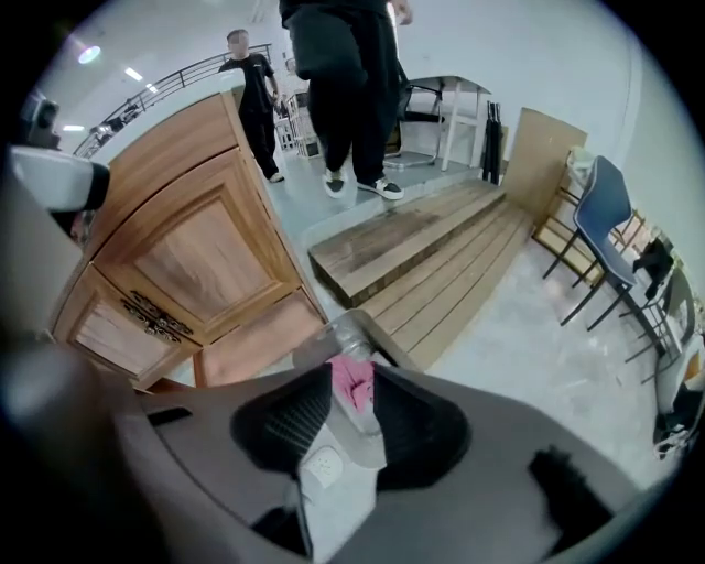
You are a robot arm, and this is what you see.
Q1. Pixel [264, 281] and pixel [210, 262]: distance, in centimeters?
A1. 10.8 centimeters.

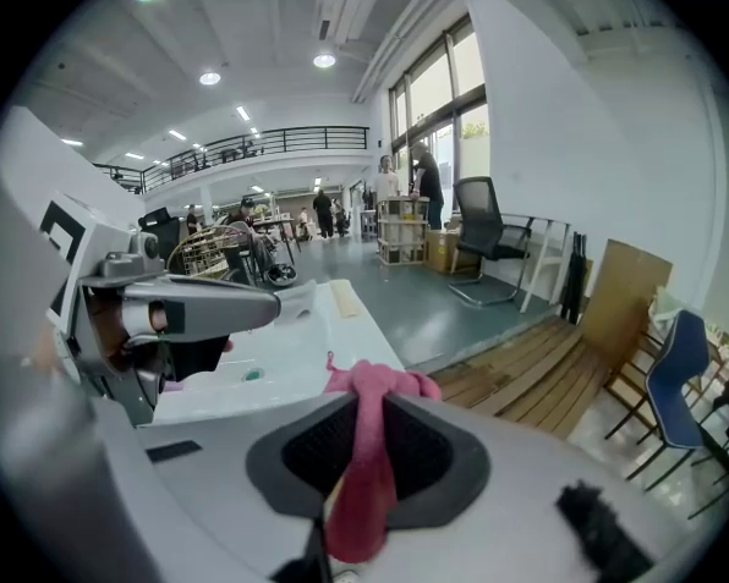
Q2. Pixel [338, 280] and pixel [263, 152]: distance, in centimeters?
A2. 618.9 centimeters.

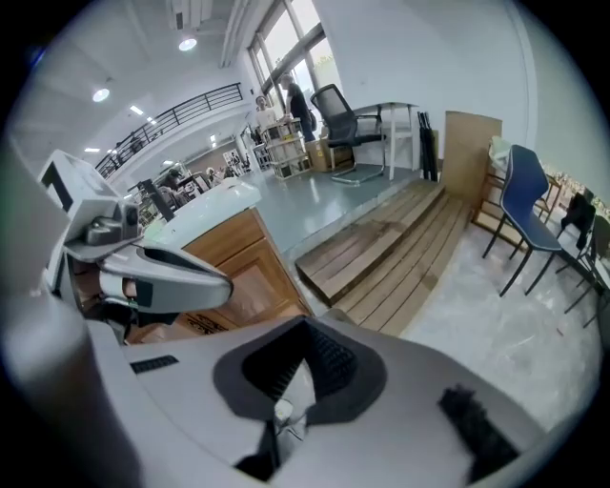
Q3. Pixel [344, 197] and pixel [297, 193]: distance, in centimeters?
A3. 58.5 centimeters.

